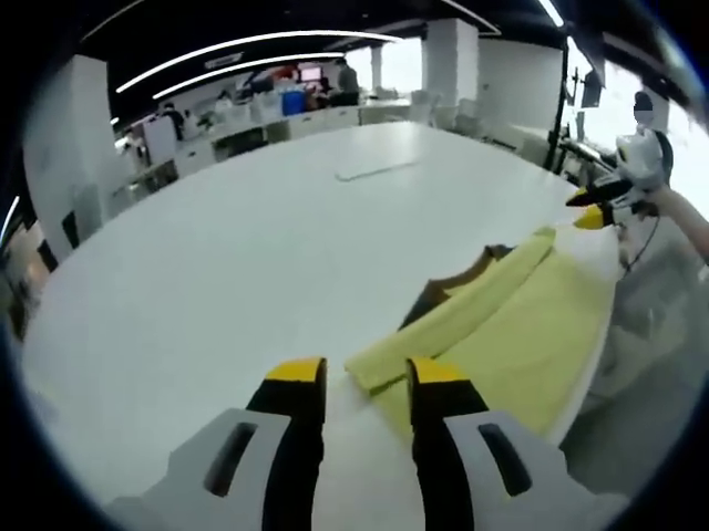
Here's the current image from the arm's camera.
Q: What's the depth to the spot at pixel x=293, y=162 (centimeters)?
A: That's 66.0 cm.
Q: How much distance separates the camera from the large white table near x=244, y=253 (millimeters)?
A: About 329 mm from the camera.
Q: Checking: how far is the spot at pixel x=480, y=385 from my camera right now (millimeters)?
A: 169 mm from the camera.
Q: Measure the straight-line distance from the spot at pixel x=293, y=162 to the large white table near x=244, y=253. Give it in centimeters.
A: About 44.5 cm.
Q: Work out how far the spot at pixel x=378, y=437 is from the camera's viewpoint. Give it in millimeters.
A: The depth is 148 mm.
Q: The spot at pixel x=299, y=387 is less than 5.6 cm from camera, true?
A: no
